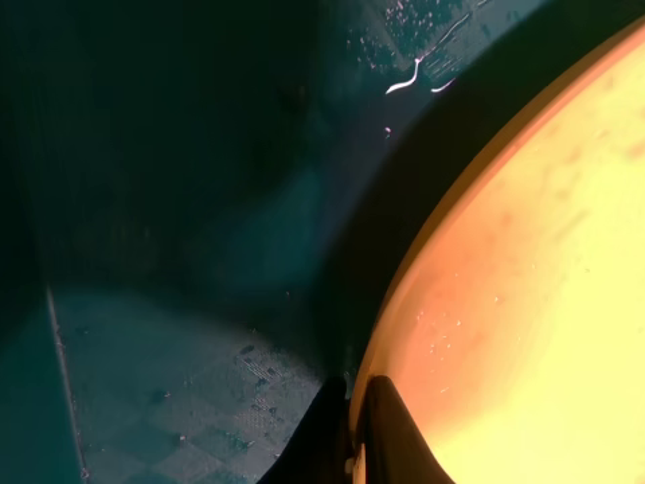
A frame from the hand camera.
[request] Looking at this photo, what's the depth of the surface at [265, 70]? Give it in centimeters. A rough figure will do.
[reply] approximately 7 centimeters
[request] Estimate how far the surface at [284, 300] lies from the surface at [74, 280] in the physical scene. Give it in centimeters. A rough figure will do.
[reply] approximately 4 centimeters
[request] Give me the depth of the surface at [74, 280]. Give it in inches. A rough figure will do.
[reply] approximately 3 inches
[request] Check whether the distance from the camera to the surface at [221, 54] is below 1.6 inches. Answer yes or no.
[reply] no
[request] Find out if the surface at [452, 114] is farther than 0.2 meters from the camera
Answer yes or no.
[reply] no
